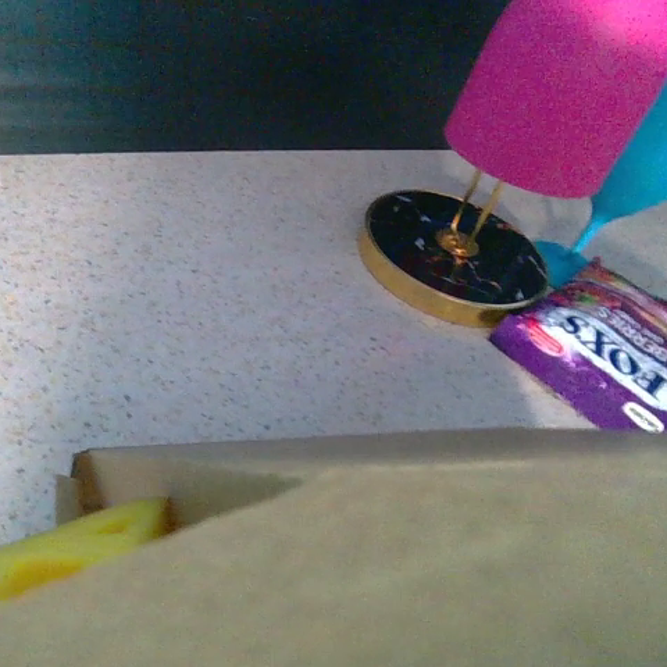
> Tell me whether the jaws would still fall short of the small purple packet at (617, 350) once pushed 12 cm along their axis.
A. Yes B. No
A
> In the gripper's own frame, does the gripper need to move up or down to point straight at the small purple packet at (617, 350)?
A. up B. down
B
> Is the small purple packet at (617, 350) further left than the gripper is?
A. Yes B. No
B
